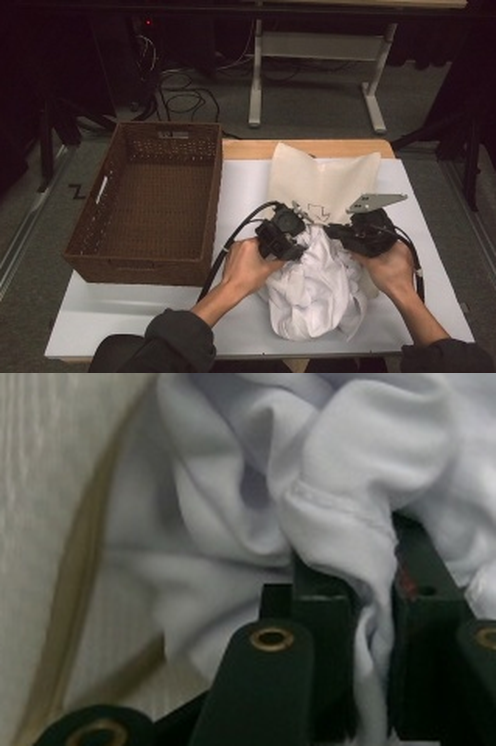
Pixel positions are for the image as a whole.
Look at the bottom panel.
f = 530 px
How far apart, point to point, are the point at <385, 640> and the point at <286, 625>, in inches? 0.7 inches
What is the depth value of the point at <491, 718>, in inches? 2.2 inches
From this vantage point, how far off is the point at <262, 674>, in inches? 2.5 inches
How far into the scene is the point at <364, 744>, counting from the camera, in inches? 3.2 inches
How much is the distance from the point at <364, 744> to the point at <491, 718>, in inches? 1.1 inches
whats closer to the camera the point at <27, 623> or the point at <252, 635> The point at <252, 635>
